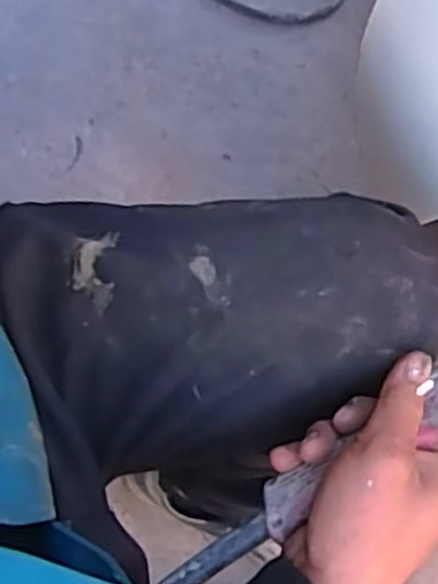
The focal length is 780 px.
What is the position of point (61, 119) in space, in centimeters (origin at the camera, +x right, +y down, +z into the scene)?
(-19.3, -21.1, 101.9)

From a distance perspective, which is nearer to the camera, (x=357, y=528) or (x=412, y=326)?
(x=357, y=528)

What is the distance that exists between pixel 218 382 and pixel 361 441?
10.3 cm

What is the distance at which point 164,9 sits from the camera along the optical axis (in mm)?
1082

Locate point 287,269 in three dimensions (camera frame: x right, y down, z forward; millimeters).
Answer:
(38, -12, 431)

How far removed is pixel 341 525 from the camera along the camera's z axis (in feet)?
1.204

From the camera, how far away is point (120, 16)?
1.076 m

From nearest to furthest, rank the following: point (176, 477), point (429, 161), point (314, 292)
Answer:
point (314, 292)
point (429, 161)
point (176, 477)

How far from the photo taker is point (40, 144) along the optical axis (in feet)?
3.331

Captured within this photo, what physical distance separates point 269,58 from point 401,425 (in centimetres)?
79.2

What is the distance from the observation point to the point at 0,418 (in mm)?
333

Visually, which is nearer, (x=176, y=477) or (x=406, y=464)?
(x=406, y=464)

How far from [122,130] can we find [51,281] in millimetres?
576

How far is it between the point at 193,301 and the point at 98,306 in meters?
0.061

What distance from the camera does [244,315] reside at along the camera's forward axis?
0.437 m

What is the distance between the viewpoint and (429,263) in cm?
44.2

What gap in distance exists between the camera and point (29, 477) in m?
0.345

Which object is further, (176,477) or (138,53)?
(138,53)

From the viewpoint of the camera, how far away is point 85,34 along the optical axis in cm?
106.5

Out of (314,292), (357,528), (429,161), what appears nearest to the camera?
(357,528)

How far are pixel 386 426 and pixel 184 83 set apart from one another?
2.495ft

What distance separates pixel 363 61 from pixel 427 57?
0.187 feet

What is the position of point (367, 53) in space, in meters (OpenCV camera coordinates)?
(0.098, -0.155, 0.523)
